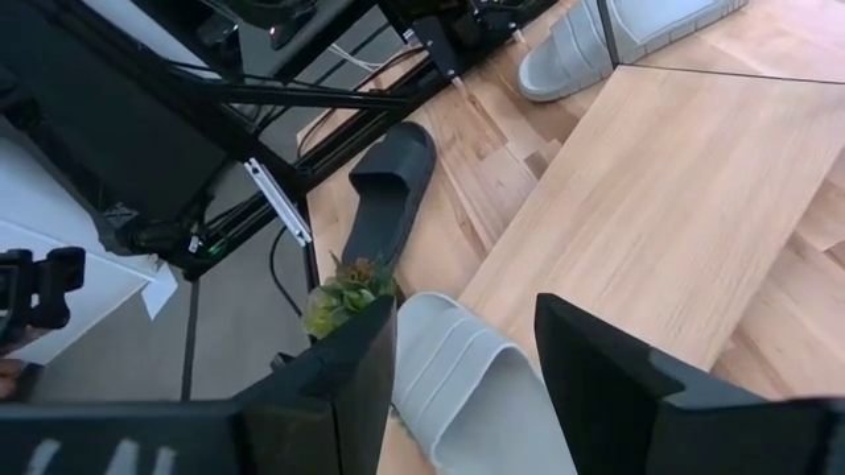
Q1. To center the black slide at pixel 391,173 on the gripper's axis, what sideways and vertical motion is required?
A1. left 60 mm, then down 55 mm

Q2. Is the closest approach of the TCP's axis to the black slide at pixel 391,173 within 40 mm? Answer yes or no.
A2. no

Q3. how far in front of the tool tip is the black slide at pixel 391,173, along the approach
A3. 430 mm

